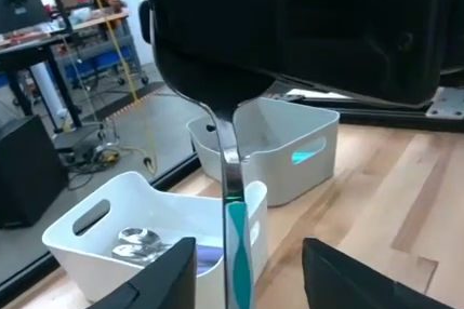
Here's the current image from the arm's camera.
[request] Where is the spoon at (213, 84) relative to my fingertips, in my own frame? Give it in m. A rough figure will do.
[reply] 0.01 meters left, 0.05 meters up and 0.03 meters forward, gripper frame.
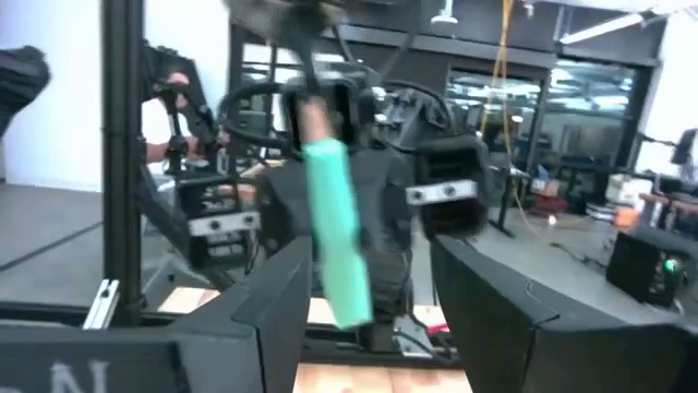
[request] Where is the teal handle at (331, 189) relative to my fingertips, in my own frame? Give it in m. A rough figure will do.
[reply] 0.02 meters left, 0.01 meters up and 0.04 meters forward, gripper frame.
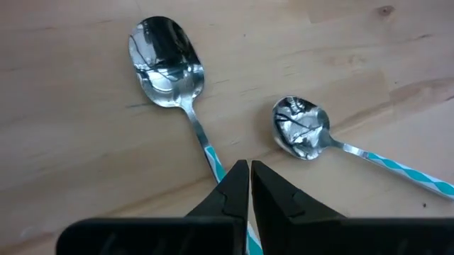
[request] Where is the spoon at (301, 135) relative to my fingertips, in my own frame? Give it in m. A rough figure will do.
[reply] 0.03 meters right, 0.00 meters up and 0.03 meters forward, gripper frame.
